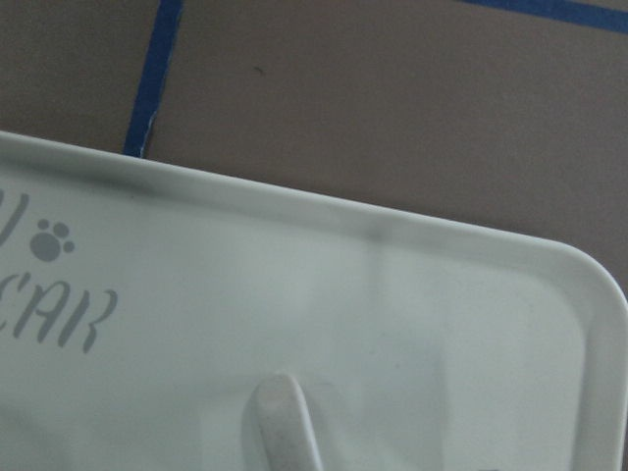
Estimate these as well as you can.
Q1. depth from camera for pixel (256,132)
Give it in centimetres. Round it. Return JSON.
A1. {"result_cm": 18}

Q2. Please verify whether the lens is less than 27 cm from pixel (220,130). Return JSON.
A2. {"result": true}

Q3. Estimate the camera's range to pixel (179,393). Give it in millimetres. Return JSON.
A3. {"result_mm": 165}

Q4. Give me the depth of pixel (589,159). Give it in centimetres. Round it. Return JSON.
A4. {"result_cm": 18}

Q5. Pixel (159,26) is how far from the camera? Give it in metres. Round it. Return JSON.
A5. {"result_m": 0.18}

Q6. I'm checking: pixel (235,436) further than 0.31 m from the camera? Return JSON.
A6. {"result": false}

